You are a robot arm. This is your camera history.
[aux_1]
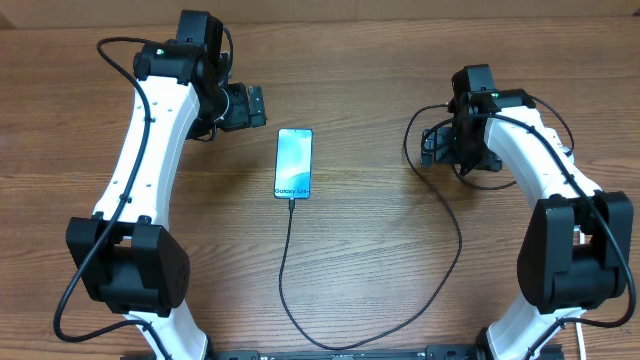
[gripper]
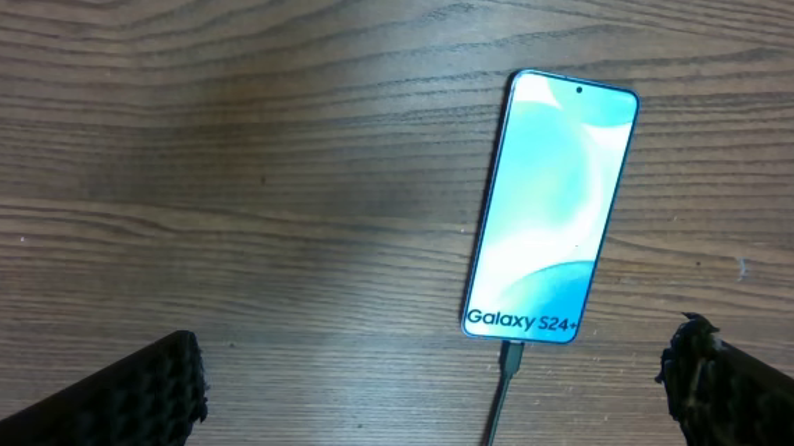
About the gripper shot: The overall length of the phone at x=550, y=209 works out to 16 centimetres.
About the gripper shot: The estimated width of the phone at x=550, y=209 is 7 centimetres.
